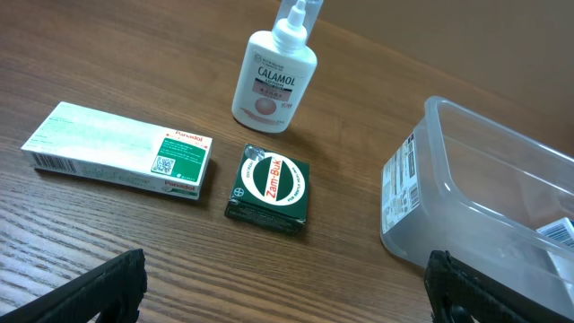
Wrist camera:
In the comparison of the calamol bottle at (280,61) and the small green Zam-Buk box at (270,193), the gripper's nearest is the small green Zam-Buk box.
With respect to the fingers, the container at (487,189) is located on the right.
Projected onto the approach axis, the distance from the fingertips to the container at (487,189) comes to eight inches.
